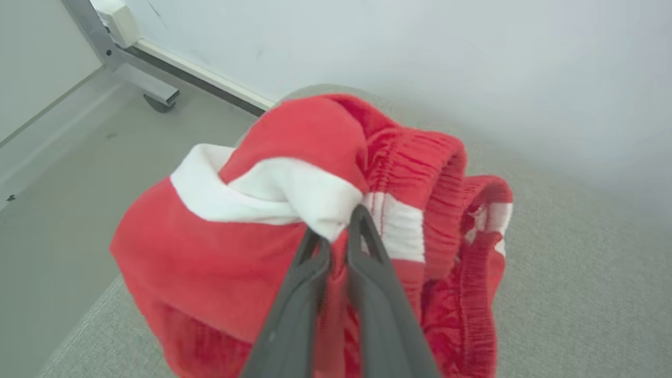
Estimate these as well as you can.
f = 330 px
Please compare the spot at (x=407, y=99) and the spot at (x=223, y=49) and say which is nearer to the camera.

spot at (x=407, y=99)

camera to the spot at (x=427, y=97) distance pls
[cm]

49.3

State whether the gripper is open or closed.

The gripper is closed, with its tips pinched together.

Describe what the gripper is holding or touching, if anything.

red and white fabric

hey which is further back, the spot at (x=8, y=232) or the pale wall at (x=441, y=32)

spot at (x=8, y=232)

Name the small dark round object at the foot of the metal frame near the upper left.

a caster wheel

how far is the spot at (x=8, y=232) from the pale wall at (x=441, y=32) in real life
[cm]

80.5

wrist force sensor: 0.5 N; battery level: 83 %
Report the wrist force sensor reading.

The wrist force sensor reads 0.5 N.

